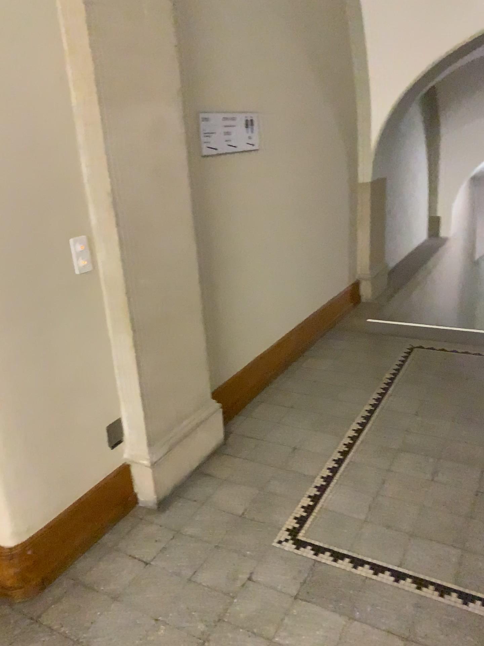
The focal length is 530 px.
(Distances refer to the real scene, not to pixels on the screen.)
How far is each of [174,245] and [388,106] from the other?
3.10 metres

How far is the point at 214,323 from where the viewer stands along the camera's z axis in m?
3.11

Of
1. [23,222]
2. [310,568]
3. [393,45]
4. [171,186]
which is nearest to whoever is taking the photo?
[23,222]

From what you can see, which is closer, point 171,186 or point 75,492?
point 75,492

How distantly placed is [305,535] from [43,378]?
4.07 feet

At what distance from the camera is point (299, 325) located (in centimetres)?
413

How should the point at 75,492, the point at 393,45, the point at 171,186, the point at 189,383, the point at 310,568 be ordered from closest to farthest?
1. the point at 310,568
2. the point at 75,492
3. the point at 171,186
4. the point at 189,383
5. the point at 393,45

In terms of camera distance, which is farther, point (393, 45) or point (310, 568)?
point (393, 45)

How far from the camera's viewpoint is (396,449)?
2.79 m

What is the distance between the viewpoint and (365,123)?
4754mm

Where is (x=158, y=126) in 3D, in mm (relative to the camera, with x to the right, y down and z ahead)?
(-350, -808, 2279)

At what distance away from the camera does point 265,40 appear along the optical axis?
3.27 metres

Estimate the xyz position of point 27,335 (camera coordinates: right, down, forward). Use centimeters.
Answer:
(-78, 7, 195)

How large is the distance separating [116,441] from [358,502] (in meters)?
1.13

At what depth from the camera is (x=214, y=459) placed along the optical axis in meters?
2.83

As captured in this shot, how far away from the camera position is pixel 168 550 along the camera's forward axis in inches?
87.2

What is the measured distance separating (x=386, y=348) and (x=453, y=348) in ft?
1.61

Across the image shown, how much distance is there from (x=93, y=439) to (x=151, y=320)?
22.3 inches

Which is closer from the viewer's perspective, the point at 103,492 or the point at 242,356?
the point at 103,492

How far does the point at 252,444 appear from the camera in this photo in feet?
9.71

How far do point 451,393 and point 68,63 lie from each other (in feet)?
9.08

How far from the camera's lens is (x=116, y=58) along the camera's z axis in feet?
6.68

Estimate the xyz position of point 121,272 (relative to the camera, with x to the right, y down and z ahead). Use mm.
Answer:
(-493, -178, 2199)
